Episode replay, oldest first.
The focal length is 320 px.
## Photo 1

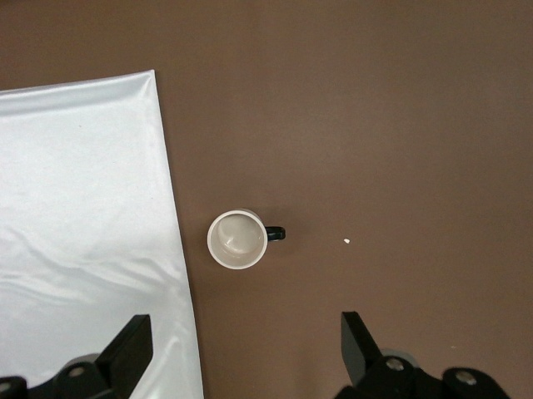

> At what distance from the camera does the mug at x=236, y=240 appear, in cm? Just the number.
58.6
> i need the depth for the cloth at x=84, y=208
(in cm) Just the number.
58.7
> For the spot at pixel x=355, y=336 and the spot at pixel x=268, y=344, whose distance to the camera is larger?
spot at pixel x=268, y=344
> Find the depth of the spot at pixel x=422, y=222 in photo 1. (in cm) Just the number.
59.5
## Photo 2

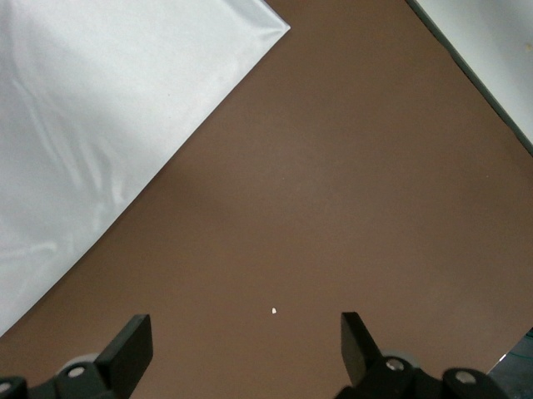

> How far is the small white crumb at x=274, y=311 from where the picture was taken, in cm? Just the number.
56.4
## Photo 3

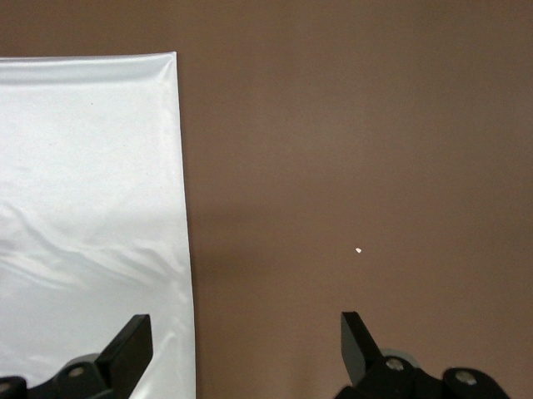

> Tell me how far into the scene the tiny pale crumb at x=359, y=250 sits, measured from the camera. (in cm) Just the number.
57.8
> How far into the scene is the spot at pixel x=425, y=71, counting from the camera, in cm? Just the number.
55.0
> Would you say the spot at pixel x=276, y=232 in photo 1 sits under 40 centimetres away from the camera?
no
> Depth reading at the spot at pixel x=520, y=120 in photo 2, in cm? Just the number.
56.9
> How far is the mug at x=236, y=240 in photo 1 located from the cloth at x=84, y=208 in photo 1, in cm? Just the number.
28.6
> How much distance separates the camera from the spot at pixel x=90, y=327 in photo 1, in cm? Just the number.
60.2
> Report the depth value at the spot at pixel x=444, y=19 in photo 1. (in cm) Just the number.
57.0
